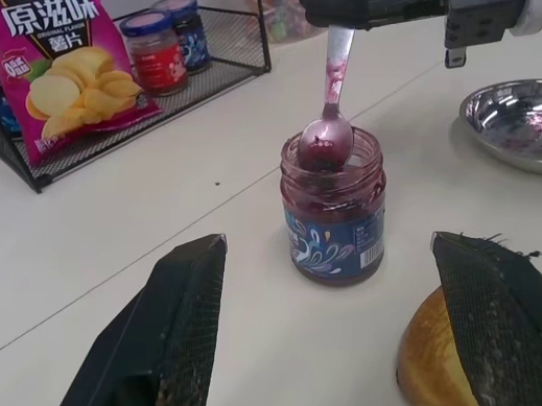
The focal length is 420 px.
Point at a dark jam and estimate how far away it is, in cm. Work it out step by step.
Location: (334, 209)
Edge pixels: (285, 214), (383, 201)
Size in pixels = √((383 - 285)² + (214 - 201)²) = 99 px
Actual size ≈ 5.2 cm
Distance = focal length · actual size / size in pixels = 420 · 5.2 / 99 = 22.1 cm
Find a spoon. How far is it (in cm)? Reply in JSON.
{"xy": [325, 143], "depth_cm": 20.6}
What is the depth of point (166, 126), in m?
0.424
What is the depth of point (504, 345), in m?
0.070
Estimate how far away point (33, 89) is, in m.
0.342
